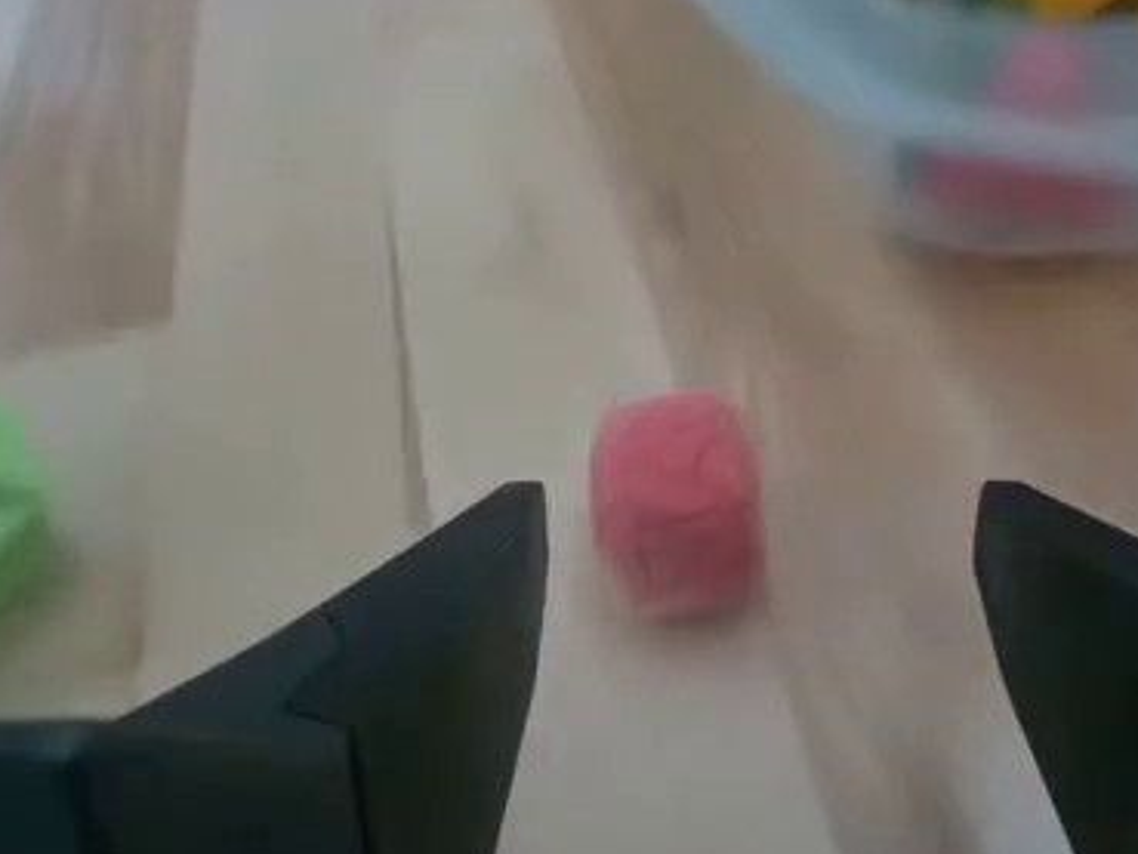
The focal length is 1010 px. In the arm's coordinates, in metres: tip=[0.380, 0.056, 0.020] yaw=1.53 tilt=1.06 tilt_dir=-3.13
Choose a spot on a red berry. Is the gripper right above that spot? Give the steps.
Red berry: at (676, 504)
Spot straight below the gripper: (770, 656)
Gap right in the image ≈ -0.010 m
Gap up in the image ≈ 0.010 m
Image right, in the arm's axes = (cos(yaw), sin(yaw)) = (cos(1.53), sin(1.53)) = (0.041, 0.999)
Image up, in the arm's axes = (-sin(yaw), cos(yaw)) = (-0.999, 0.041)
Move = gap right × image right + gap up × image up = -0.010 × (0.041, 0.999) + 0.010 × (-0.999, 0.041) = (-0.010, -0.010) m
Goal = tip + move = (0.380, 0.056) + (-0.010, -0.010) = (0.370, 0.046) m
Distance to move = √((-0.010)² + (-0.010)²) = 0.014 m
Lined up (within 0.02 m)? 0.014 < 0.02, so yes
